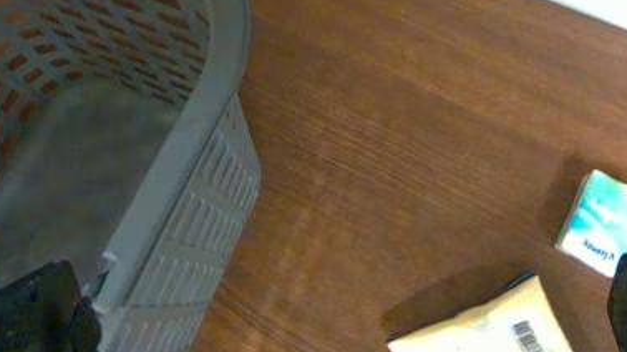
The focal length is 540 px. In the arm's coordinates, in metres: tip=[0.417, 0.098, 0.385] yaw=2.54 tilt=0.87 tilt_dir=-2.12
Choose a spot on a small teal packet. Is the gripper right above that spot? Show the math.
Small teal packet: at (606, 220)
Spot straight below the gripper: (376, 321)
Offset right in the image ≈ 0.196 m
Offset up in the image ≈ 0.081 m
Image right, in the arm's axes = (cos(yaw), sin(yaw)) = (cos(2.54), sin(2.54)) = (-0.824, 0.566)
Image up, in the arm's axes = (-sin(yaw), cos(yaw)) = (-0.566, -0.824)
Move = offset right * image right + offset up * image up = 0.196 * (-0.824, 0.566) + 0.081 * (-0.566, -0.824) = (-0.207, 0.044) m
New position = tip + move = (0.417, 0.098) + (-0.207, 0.044) = (0.210, 0.142) m
Distance to move = sqrt((-0.207)^2 + 0.044^2) = 0.212 m
Lined up (within 0.02 m)? 0.212 >= 0.02, so no
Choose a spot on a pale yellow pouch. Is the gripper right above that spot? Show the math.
Pale yellow pouch: at (491, 346)
Spot straight below the gripper: (376, 321)
Offset right in the image ≈ 0.091 m
Offset up in the image ≈ -0.018 m
Image right, in the arm's axes = (cos(yaw), sin(yaw)) = (cos(2.54), sin(2.54)) = (-0.824, 0.566)
Image up, in the arm's axes = (-sin(yaw), cos(yaw)) = (-0.566, -0.824)
Move = offset right * image right + offset up * image up = 0.091 * (-0.824, 0.566) + (-0.018) * (-0.566, -0.824) = (-0.065, 0.066) m
New position = tip + move = (0.417, 0.098) + (-0.065, 0.066) = (0.352, 0.164) m
Distance to move = sqrt((-0.065)^2 + 0.066^2) = 0.093 m
Lined up (within 0.02 m)? 0.093 >= 0.02, so no
